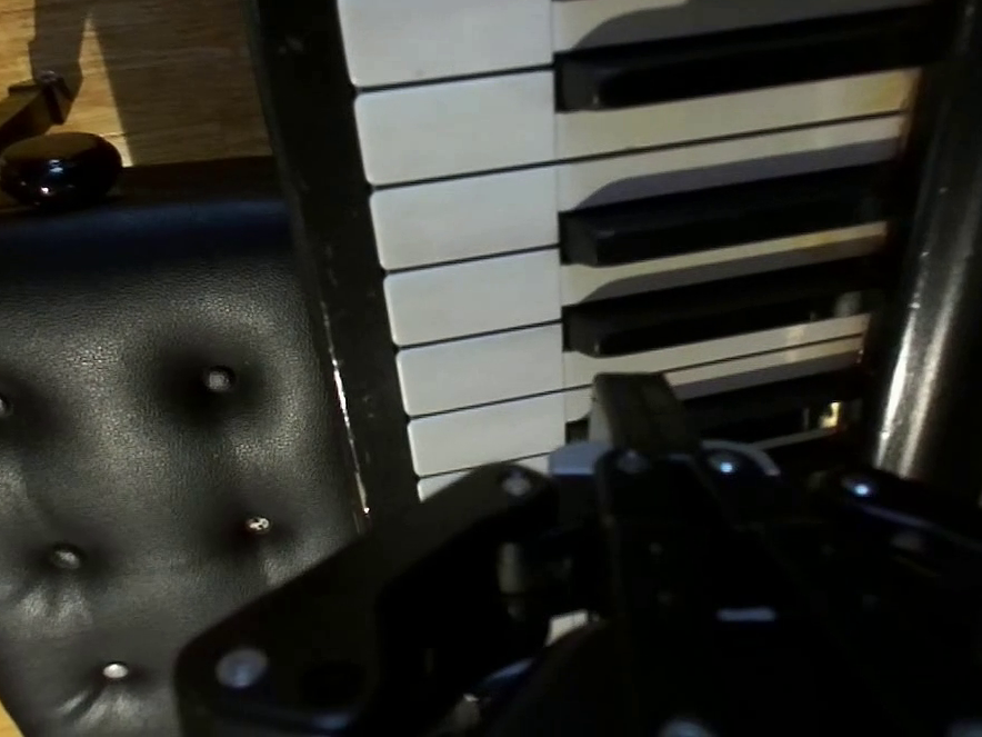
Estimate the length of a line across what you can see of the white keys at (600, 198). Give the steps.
Physical size ≈ 14.4 cm
Endpoints: (376, 231), (894, 155)
Size in the image = √((894 − 376)² + (231 − 155)²) = 524 px
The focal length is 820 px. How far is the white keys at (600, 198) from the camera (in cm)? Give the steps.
Distance = focal length × physical size ÷ size in the image = 820 × 14.4 ÷ 524 = 22.5 cm
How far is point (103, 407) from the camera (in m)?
0.544
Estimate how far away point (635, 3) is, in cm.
18.7
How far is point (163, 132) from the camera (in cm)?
92.4
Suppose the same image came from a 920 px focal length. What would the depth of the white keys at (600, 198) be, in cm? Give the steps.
Distance = focal length × physical size ÷ size in the image = 920 × 14.4 ÷ 524 = 25.3 cm
